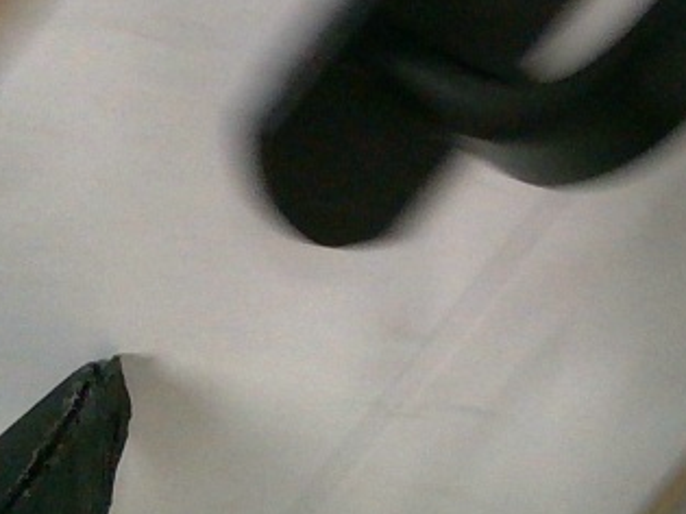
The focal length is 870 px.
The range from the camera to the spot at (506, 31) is 9.4 cm.
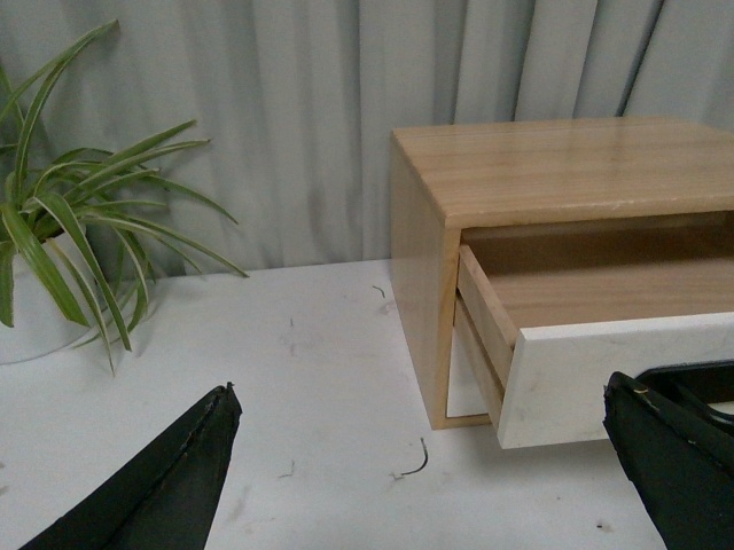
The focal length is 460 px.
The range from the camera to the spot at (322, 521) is 33.9 cm.
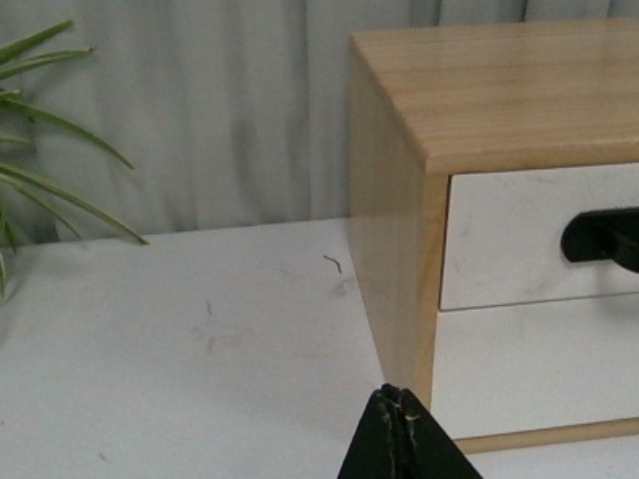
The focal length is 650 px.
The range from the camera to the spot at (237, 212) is 66.5 cm.
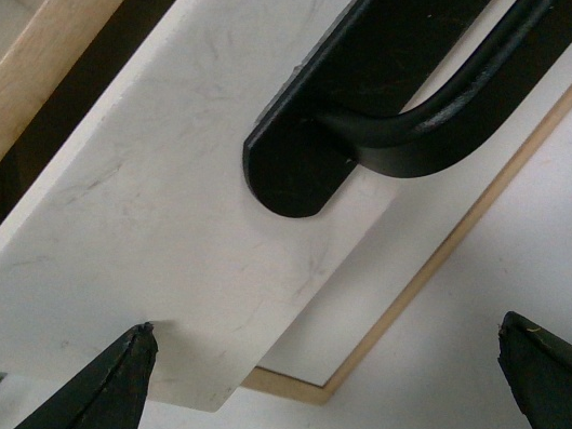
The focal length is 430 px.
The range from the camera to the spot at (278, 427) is 24.9 cm.
